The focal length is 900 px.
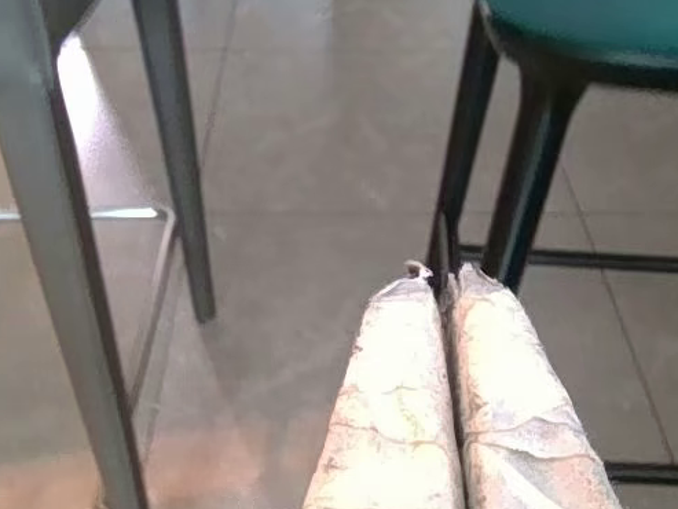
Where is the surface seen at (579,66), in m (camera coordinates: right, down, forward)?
(0.153, -0.117, 0.572)

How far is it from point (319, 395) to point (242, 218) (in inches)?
14.91

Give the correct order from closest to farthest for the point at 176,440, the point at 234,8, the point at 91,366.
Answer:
the point at 91,366 < the point at 176,440 < the point at 234,8

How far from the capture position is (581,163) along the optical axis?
1.478m

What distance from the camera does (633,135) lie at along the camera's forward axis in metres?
1.544

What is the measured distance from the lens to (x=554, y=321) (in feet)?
3.805

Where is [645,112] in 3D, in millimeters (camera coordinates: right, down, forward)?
(554, -253, 1613)

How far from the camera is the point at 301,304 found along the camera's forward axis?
118.3cm

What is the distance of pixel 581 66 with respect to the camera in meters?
0.571

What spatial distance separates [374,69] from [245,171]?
427 mm

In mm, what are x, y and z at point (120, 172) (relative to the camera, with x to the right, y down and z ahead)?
(-349, -128, 1458)

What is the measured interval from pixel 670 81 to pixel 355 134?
3.273 feet

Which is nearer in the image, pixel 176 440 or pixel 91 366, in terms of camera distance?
pixel 91 366

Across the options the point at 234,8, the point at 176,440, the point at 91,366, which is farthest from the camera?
the point at 234,8

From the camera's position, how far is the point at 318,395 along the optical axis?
3.457 ft

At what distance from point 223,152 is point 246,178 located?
3.48 inches

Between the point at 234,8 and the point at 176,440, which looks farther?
the point at 234,8

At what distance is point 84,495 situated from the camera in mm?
929

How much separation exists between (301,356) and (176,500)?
0.254 metres

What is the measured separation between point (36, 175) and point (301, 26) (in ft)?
4.498

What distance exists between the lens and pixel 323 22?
1906mm

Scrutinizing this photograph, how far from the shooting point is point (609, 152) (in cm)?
149.7
